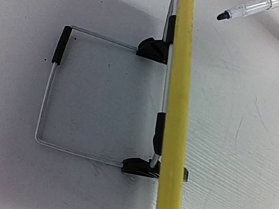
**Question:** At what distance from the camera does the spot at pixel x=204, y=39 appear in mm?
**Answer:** Roughly 395 millimetres.

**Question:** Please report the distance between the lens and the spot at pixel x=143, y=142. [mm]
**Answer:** Roughly 289 millimetres.

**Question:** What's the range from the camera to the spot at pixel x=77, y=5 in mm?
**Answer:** Roughly 332 millimetres.

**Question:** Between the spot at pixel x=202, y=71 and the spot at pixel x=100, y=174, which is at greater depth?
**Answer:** The spot at pixel x=202, y=71.

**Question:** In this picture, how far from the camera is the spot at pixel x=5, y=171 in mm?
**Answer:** Roughly 224 millimetres.

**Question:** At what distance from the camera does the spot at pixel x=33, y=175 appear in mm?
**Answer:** Roughly 233 millimetres.

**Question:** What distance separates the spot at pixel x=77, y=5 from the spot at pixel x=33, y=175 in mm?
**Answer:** Roughly 234 millimetres.

